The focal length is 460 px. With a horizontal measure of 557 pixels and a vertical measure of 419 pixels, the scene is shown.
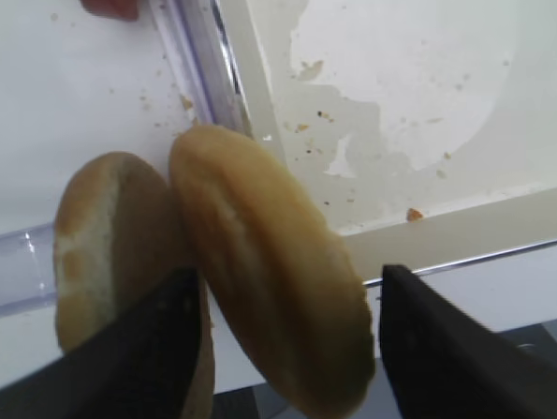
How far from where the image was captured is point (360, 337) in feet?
0.346

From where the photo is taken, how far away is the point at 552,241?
0.566 feet

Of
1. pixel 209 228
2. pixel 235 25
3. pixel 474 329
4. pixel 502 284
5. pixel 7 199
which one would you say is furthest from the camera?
pixel 502 284

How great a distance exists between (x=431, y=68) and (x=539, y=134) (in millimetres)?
53

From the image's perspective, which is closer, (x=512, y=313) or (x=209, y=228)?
(x=209, y=228)

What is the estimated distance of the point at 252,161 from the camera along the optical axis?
110 mm

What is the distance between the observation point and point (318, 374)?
11.0cm

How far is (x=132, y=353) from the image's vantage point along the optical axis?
7.8 centimetres

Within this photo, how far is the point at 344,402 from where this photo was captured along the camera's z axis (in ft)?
0.373

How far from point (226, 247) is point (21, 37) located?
10.9cm

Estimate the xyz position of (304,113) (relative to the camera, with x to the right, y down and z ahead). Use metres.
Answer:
(0.010, -0.036, 0.173)

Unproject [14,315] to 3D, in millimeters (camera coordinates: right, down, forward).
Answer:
(-113, 45, 203)

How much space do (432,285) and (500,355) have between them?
0.454 ft

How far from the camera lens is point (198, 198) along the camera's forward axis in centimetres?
12.5

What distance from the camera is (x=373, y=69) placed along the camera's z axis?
0.168 meters

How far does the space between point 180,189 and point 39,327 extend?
11.6 centimetres

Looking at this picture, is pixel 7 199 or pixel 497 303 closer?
pixel 7 199

